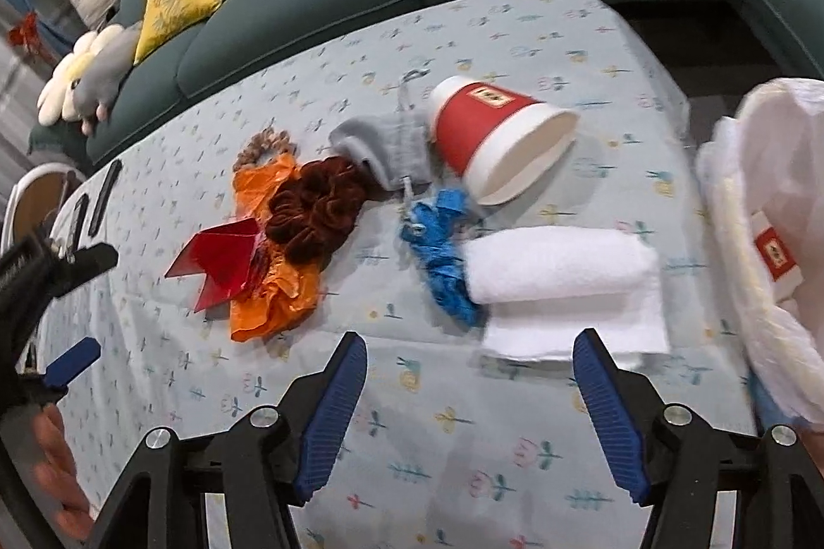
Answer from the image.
<question>What's the red paper cup at 500,137's width? I need it in metres. Round it. Just the number.</question>
<answer>0.08</answer>
<question>Where along the depth axis is the dark red scrunchie at 314,208, counting from the camera? I need it in metres. Round it. Just the number.</question>
<answer>0.25</answer>
